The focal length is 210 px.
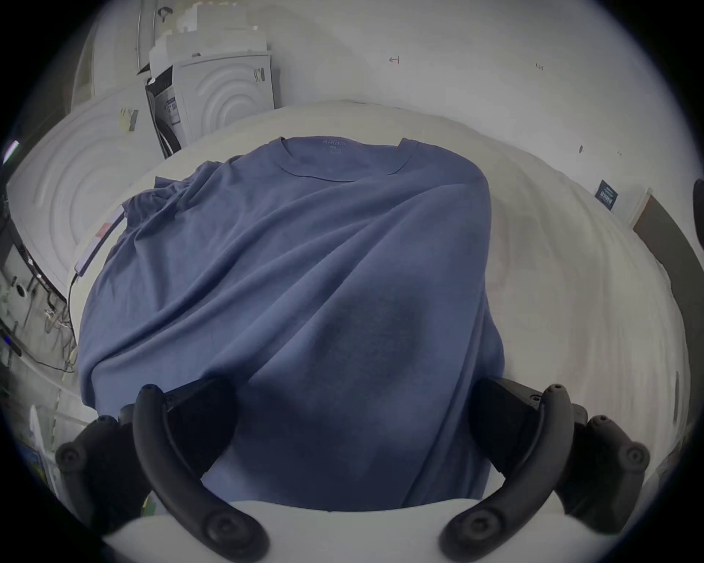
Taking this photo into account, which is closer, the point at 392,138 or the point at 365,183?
the point at 365,183

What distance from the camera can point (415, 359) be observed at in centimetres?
7.9

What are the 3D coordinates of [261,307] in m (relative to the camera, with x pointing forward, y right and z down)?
(0.102, -0.047, 0.013)

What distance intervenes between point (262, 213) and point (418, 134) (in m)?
0.365

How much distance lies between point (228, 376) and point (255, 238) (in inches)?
3.52

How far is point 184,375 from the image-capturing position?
0.079 metres

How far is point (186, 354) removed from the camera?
86mm

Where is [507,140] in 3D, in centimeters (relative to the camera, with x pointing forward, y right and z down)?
(63.3, 71.1, -64.9)

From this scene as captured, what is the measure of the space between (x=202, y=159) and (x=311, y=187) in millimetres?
306

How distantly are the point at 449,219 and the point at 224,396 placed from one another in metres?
0.146

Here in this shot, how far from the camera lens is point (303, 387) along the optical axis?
2.90 inches

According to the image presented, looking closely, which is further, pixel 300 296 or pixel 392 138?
pixel 392 138

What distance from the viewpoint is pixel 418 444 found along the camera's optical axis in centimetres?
6.1

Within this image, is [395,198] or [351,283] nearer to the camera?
[351,283]

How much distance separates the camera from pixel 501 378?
6.6 cm

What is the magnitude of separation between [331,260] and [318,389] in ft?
0.199

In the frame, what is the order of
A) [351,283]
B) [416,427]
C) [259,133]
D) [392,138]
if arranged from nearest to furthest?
[416,427]
[351,283]
[392,138]
[259,133]

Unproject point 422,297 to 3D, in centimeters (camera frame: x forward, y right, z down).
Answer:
(9.0, 3.1, 0.7)

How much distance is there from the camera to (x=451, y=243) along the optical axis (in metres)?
0.103

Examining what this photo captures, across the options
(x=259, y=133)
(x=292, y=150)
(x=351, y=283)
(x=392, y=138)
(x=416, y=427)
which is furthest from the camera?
(x=259, y=133)

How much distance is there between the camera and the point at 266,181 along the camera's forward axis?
17.2cm

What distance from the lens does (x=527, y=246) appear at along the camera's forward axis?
0.471 feet

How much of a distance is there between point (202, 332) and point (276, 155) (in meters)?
0.198
